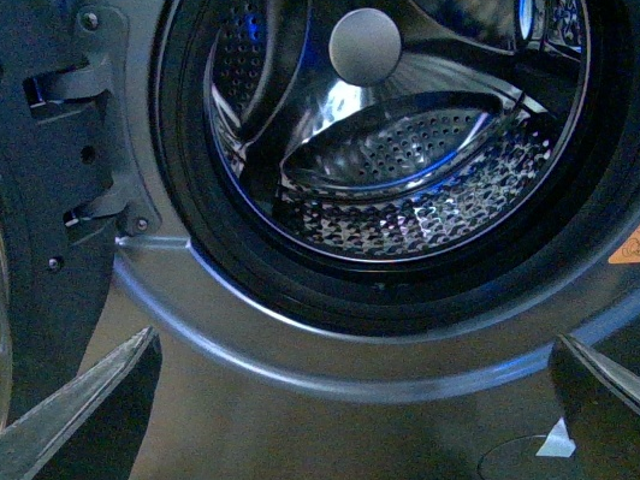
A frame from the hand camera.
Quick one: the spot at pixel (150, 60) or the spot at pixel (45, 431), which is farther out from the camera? spot at pixel (150, 60)
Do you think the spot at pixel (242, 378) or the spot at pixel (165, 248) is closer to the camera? spot at pixel (165, 248)
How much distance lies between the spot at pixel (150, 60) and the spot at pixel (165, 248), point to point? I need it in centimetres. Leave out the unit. 15.2
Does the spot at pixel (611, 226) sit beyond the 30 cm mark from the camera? yes
